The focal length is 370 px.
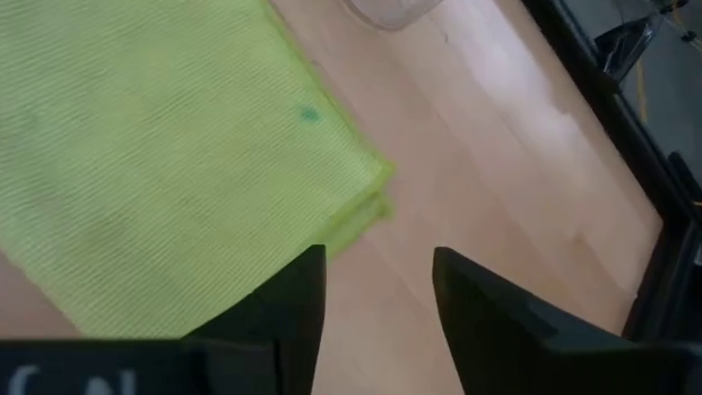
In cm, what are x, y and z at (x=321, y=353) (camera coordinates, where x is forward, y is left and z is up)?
(17.7, 1.4, -7.5)

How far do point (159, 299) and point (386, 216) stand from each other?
0.12 meters

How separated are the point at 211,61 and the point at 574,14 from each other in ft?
0.96

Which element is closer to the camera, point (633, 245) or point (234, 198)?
point (234, 198)

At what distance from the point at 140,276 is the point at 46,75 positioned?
88mm

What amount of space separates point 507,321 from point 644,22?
0.36 meters

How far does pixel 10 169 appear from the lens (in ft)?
0.44

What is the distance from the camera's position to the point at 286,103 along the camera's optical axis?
19.0cm

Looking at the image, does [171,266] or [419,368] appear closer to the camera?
[171,266]

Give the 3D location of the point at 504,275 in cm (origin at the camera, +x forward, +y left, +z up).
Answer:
(24.2, -10.1, -5.1)

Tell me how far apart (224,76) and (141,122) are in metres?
0.04

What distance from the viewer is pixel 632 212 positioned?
326 mm

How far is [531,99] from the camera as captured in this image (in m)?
0.29

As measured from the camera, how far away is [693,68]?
2585 millimetres

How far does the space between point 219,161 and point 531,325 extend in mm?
146

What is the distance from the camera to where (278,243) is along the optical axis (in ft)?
0.58

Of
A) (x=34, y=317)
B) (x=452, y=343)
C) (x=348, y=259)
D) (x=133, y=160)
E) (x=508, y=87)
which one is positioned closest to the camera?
(x=452, y=343)

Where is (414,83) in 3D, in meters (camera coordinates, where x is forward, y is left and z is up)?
(0.233, -0.040, 0.072)

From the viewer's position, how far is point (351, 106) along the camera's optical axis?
20.8 cm

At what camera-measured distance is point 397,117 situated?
0.729 feet

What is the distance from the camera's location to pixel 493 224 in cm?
24.5

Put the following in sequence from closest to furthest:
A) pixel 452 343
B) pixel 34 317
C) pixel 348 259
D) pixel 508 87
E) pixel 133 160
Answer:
pixel 452 343 < pixel 34 317 < pixel 133 160 < pixel 348 259 < pixel 508 87

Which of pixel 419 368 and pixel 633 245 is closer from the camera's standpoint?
pixel 419 368
